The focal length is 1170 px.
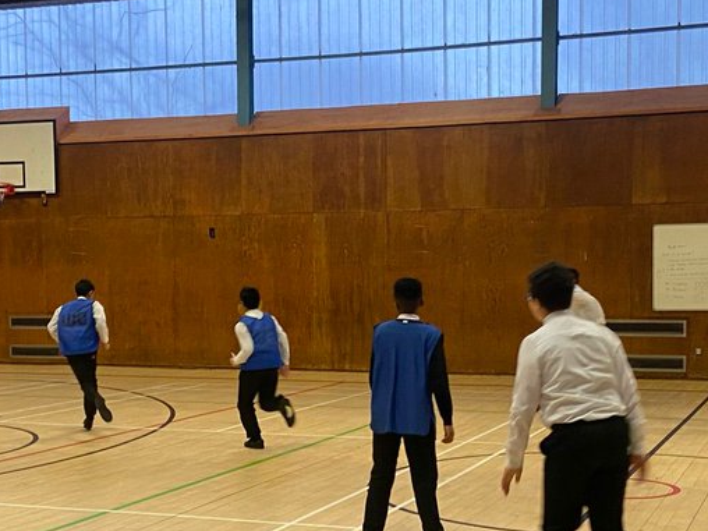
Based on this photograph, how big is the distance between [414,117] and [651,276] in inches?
176

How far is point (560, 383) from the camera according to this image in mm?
4978

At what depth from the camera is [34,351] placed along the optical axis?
21.1 metres

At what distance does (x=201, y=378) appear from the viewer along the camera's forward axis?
19.0 metres

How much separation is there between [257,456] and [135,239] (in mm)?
10120

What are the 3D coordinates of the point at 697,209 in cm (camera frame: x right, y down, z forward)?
(504, -80, 1729)

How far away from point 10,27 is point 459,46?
8.30 metres

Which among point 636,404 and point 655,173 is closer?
point 636,404

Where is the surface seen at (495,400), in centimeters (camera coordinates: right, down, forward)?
(192, 185, 1580)

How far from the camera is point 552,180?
17982mm

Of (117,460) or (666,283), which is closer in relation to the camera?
(117,460)

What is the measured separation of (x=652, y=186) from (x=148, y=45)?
353 inches

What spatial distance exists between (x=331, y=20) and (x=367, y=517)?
1371 cm

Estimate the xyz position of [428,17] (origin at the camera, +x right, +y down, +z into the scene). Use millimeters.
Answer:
(1186, -3929, 19006)

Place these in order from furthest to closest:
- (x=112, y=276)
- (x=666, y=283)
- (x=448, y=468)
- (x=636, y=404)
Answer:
(x=112, y=276) > (x=666, y=283) > (x=448, y=468) > (x=636, y=404)

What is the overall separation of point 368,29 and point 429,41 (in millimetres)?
1072

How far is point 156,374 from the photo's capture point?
19.8 metres

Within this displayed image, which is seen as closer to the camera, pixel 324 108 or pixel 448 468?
pixel 448 468

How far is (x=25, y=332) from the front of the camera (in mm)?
21197

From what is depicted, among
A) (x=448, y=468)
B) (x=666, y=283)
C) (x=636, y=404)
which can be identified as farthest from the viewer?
(x=666, y=283)

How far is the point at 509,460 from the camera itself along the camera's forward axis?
520 centimetres

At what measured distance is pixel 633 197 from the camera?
17.6 metres

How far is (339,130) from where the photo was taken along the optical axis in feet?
62.7
